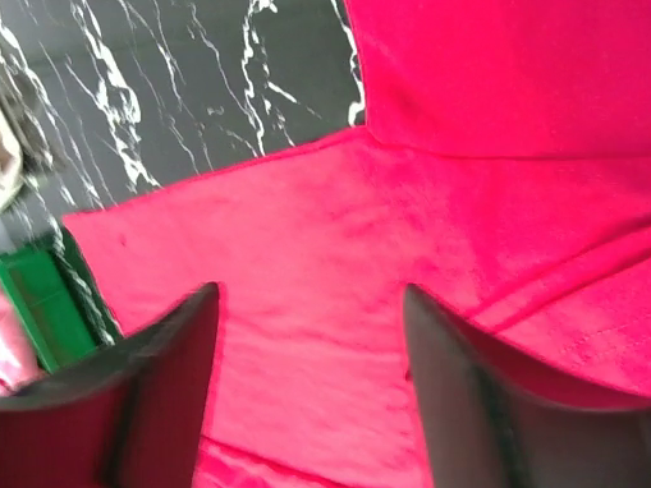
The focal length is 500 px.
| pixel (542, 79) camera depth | 14 centimetres |
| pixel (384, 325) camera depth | 23 centimetres |
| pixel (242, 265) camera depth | 30 centimetres |
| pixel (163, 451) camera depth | 9 centimetres |
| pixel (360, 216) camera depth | 21 centimetres |
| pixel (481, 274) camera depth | 18 centimetres |
